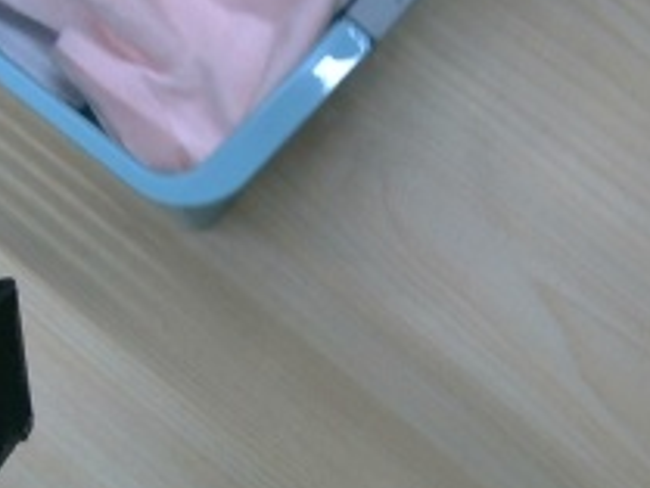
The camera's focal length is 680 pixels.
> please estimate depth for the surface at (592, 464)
23.7 cm
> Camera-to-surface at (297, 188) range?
24.4 cm
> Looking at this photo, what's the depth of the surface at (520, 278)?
24.7 cm
